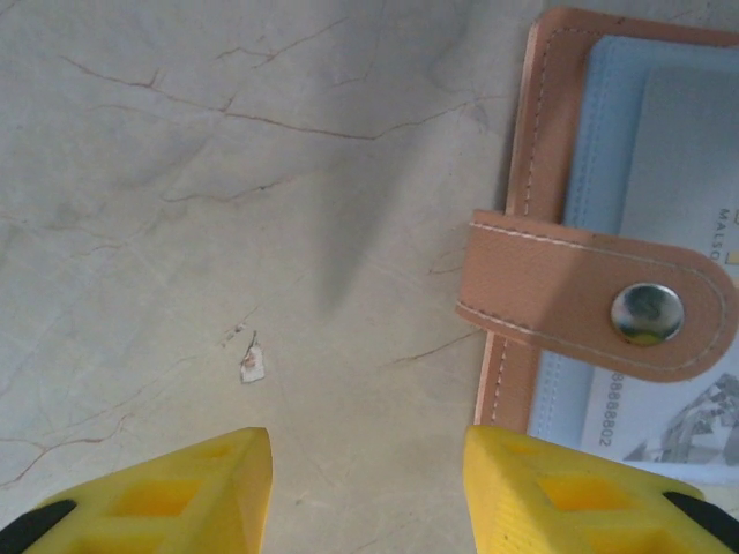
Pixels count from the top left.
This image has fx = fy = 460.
1. To approach the round shiny metal snap from its side facing away from the gripper, should you come in from the right or left, in the camera's view?
[A] right
[B] left
A
2. Would turning the camera left reduce the error in centring the round shiny metal snap?
[A] yes
[B] no
B
